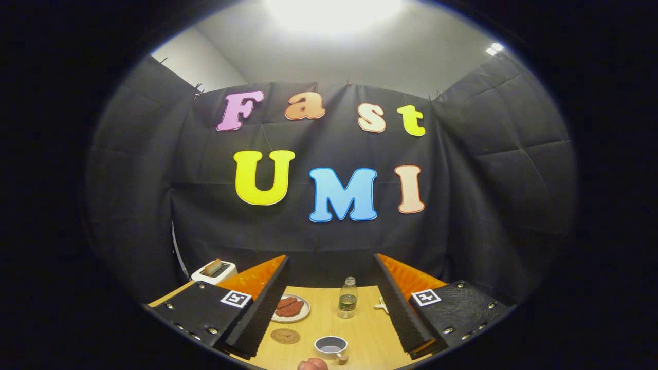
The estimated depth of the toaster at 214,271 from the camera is 18.3 inches.
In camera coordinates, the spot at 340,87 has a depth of 34.1 inches.
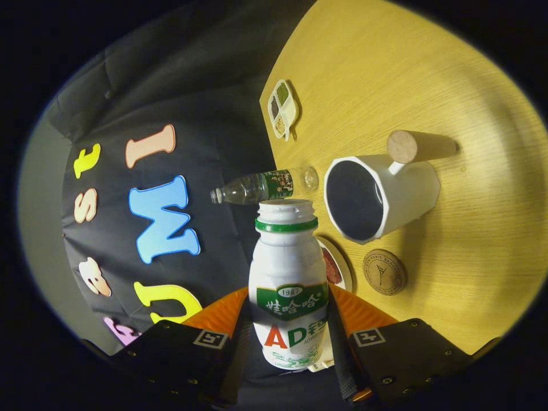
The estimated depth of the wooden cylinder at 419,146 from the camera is 2.5 inches.
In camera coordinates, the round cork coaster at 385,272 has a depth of 8.1 inches.
